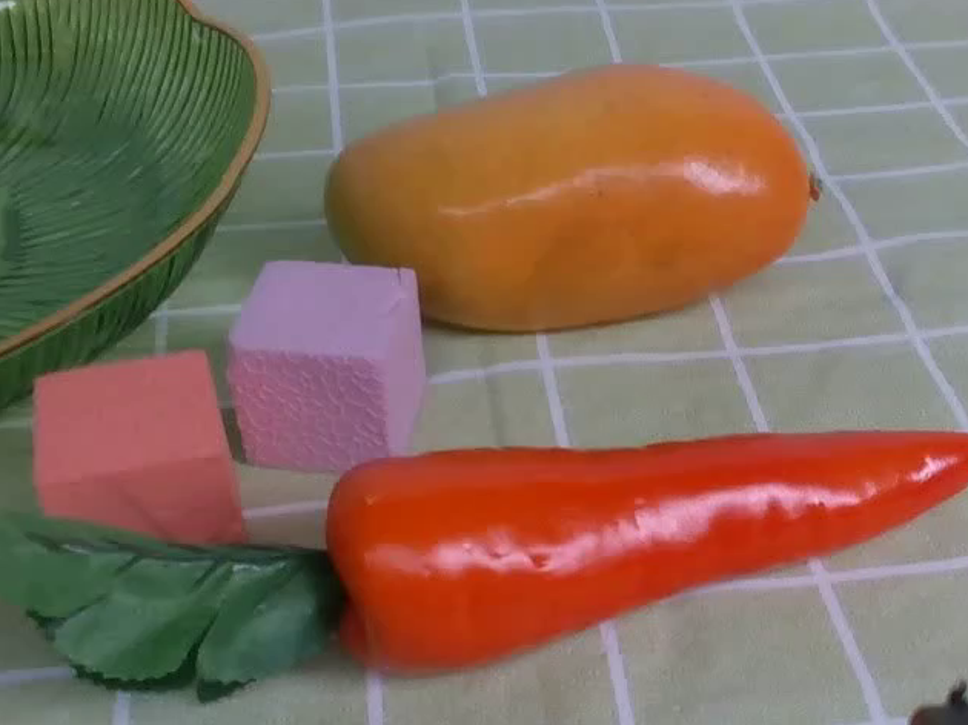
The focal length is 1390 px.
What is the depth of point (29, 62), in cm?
44.2
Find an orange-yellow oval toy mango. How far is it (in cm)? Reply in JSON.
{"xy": [566, 194], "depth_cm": 33.7}
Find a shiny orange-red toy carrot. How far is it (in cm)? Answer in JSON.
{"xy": [629, 538], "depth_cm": 27.6}
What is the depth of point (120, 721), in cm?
27.4
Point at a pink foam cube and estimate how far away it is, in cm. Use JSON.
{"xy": [129, 447], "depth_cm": 28.2}
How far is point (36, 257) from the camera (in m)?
0.39
